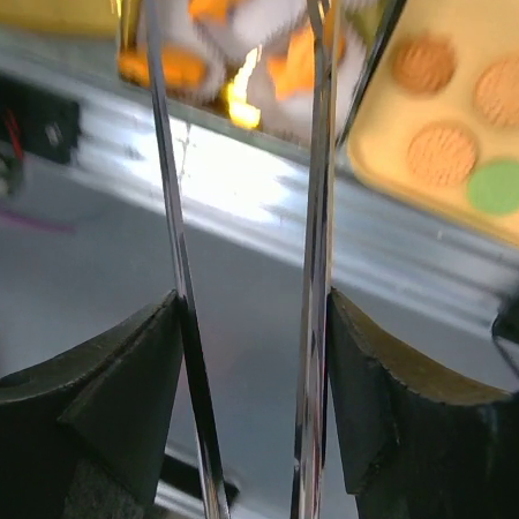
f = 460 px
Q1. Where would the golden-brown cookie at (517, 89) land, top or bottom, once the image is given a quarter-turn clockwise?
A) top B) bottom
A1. B

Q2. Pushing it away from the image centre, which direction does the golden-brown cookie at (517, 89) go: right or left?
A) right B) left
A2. A

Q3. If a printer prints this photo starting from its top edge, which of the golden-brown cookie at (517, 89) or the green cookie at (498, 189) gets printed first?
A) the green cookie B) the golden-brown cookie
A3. B

